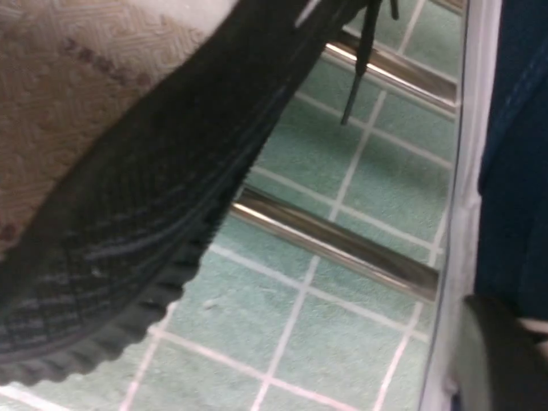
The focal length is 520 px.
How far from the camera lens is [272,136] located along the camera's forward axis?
240 millimetres

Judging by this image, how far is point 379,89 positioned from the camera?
0.249m

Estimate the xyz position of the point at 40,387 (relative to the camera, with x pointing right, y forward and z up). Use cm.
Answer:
(-9.4, 21.4, -7.3)

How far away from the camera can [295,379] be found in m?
0.220

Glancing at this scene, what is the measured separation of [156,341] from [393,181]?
12.7cm

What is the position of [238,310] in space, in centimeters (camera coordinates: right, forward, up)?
(-1.5, 22.4, -4.5)

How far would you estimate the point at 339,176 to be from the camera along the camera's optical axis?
23.9cm

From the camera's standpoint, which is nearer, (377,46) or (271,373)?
(271,373)

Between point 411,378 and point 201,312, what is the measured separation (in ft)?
0.487

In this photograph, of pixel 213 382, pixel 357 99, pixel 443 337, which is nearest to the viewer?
pixel 443 337

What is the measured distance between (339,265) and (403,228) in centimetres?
3.6

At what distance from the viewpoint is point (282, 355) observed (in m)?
0.222

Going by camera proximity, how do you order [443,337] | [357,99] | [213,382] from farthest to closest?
1. [357,99]
2. [213,382]
3. [443,337]

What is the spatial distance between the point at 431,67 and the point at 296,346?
0.149 m

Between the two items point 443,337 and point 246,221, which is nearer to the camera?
point 443,337

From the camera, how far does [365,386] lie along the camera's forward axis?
0.726ft

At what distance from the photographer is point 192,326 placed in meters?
0.222

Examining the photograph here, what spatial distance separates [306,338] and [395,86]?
12.7 cm

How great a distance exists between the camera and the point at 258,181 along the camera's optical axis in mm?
235

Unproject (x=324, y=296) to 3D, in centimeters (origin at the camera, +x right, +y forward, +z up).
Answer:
(2.2, 22.8, -4.0)

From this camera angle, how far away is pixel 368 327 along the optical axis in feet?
0.743

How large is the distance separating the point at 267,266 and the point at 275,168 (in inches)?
1.79

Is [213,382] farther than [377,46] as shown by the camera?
No
